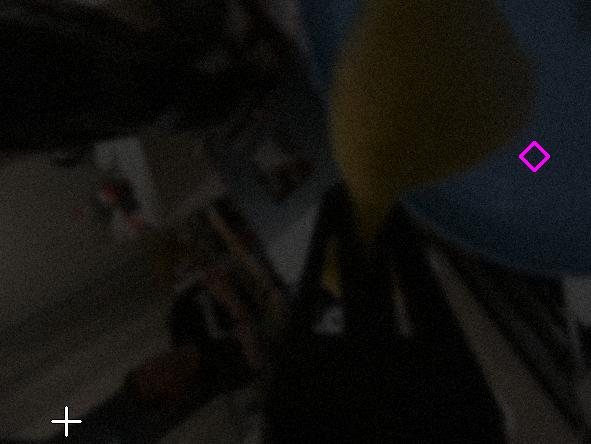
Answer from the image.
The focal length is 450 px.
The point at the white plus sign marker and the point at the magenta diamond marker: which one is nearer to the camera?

The point at the magenta diamond marker is the nearer one.

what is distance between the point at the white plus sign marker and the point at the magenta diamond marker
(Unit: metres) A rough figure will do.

About 4.0 m apart.

